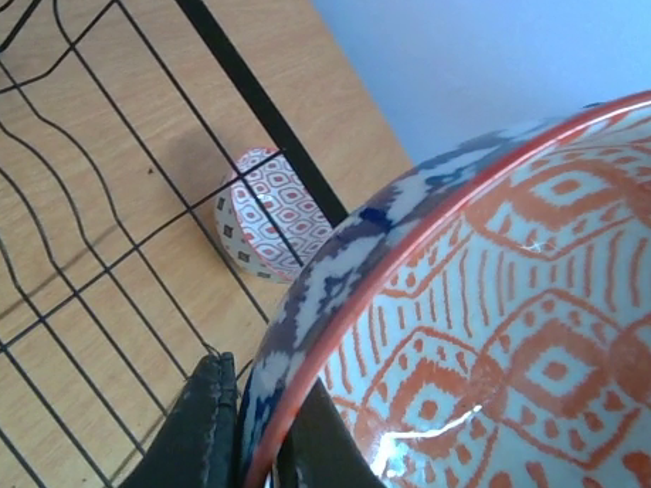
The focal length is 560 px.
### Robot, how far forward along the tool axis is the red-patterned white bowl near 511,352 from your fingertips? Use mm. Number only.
23

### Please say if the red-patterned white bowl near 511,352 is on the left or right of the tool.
right

